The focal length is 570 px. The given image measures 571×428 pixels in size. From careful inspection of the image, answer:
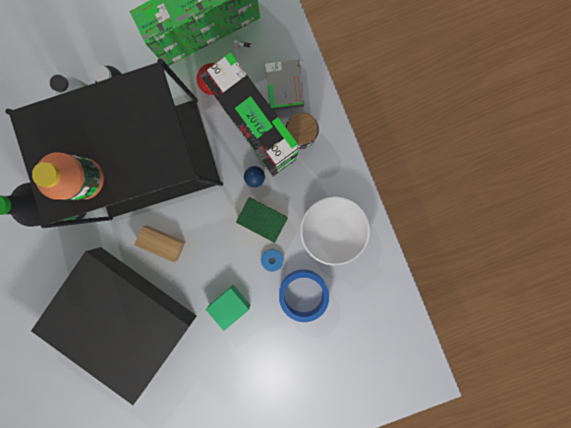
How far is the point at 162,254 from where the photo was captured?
3.568ft

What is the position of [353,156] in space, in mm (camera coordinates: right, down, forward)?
(133, -113, 1128)

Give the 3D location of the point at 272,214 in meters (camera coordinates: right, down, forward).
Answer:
(-0.025, 0.001, 1.092)

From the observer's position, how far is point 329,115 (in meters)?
1.126

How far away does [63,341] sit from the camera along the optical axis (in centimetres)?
104.5

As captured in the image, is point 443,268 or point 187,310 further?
point 443,268

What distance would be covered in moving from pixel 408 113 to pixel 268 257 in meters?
1.056

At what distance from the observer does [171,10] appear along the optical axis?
95.2 centimetres

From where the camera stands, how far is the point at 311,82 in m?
1.125

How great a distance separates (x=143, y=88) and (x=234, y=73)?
13.4 centimetres

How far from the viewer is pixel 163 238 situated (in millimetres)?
1087

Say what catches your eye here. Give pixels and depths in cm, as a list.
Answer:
- block (159, 243): 108.7 cm
- gear (272, 265): 111.9 cm
- box (252, 114): 83.7 cm

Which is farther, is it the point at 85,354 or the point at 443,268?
the point at 443,268

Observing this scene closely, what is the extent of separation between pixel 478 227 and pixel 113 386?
4.530ft

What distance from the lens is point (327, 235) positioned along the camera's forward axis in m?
1.128

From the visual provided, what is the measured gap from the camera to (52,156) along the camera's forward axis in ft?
2.315

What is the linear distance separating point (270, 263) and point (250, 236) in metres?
0.069

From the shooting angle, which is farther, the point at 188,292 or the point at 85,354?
the point at 188,292
